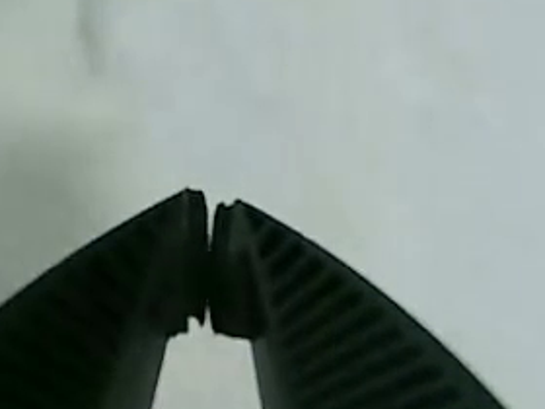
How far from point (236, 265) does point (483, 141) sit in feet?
0.240

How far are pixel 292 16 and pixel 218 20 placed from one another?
14mm

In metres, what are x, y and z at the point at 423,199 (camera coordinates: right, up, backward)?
(0.029, 0.001, -0.171)

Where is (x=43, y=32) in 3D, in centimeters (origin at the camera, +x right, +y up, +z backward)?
(-4.1, 3.1, -15.6)

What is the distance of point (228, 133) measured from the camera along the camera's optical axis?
0.535 ft

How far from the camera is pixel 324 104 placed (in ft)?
0.549

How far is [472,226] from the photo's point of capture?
0.172m

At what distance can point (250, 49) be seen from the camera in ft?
0.540

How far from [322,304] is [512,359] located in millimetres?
76

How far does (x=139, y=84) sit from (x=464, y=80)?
0.064 m

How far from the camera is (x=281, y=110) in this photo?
16.5 cm

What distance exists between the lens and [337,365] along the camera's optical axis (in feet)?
0.330

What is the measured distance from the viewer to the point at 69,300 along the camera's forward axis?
108 millimetres

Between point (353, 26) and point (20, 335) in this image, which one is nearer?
point (20, 335)

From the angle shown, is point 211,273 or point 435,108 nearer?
point 211,273

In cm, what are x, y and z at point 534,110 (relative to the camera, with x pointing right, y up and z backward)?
(5.2, 1.9, -17.7)

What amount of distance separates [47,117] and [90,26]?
0.061ft

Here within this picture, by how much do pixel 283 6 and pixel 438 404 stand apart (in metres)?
0.093

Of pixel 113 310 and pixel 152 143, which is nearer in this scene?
pixel 113 310

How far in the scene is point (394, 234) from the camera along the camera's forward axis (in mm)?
169

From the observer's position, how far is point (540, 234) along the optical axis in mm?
175
